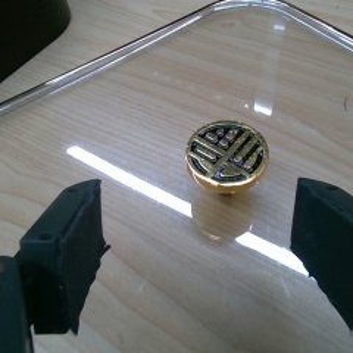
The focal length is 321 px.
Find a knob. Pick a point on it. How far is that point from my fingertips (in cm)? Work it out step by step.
Where the fingertips would meet: at (195, 195), depth ≈ 11.2 cm
Knob: at (227, 155), depth ≈ 12.5 cm
Forward = object depth - fingertip depth = 12.5 - 11.2 = 1.3 cm
Right of the fingertips ≈ 1.4 cm
Down from the fingertips ≈ -1.5 cm
Distance = √(forward² + right² + down²) = √(1.3² + 1.4² + (-1.5)²) = 2.4 cm
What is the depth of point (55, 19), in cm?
23.0
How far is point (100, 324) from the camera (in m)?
0.124
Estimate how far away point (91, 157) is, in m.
0.170
